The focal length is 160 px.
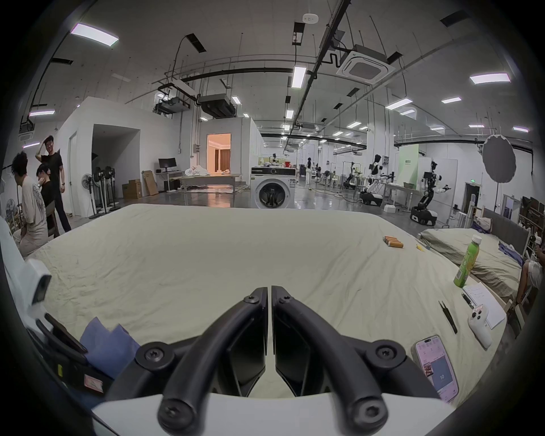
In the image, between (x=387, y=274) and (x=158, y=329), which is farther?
(x=387, y=274)

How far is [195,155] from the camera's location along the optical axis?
626.0 centimetres

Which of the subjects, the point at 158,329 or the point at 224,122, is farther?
the point at 224,122

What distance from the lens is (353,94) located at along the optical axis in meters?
6.03

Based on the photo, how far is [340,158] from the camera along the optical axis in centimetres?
735.4

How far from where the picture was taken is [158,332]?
0.656 feet

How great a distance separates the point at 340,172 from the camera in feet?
24.53

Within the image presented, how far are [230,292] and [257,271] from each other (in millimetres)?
102

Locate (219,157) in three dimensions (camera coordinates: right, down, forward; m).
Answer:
(-2.515, -2.891, 6.998)

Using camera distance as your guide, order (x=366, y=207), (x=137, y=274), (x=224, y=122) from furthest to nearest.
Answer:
(x=224, y=122), (x=366, y=207), (x=137, y=274)

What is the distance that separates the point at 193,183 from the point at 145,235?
1.69m

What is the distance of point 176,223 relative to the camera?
28.95 inches

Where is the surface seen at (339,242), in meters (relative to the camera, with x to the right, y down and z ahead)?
(0.263, 0.096, 0.600)

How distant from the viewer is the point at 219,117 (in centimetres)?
608.3

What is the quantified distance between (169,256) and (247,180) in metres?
6.78

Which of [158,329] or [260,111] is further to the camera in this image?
[260,111]

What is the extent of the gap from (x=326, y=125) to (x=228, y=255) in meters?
8.99

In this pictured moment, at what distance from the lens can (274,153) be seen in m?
7.57

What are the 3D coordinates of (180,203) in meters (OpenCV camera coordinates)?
(-2.315, -0.387, 3.634)

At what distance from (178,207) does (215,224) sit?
501 mm

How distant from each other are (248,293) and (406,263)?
0.54m

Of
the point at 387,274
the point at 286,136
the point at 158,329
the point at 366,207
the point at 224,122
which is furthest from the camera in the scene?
the point at 286,136

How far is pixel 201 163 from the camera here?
6710 mm
